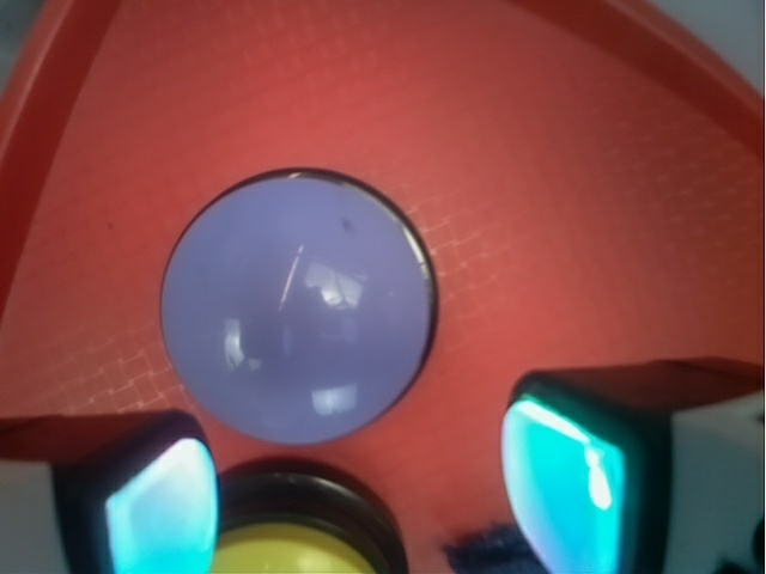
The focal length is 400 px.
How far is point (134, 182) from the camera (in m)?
0.128
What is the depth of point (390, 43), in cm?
13.1
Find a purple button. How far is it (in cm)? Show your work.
Pixel: (297, 306)
Edges: (298, 172), (298, 444)
Size in pixels = 444 - 172 = 272 px
Real size ≈ 7.0 cm
Depth = focal length · real size / size in pixels = 400 · 7.0 / 272 = 10.3 cm
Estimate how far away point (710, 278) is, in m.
0.144
